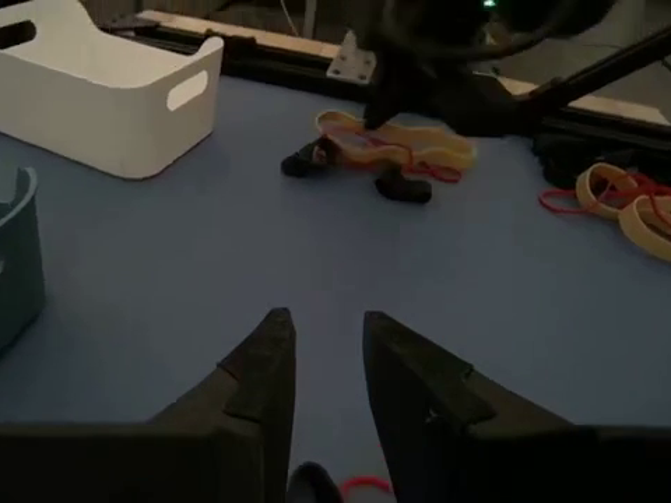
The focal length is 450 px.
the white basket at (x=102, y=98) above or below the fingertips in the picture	above
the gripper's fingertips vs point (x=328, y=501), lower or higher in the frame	higher
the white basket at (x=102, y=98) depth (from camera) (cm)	31.3
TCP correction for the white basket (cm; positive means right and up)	-14.2, 5.1
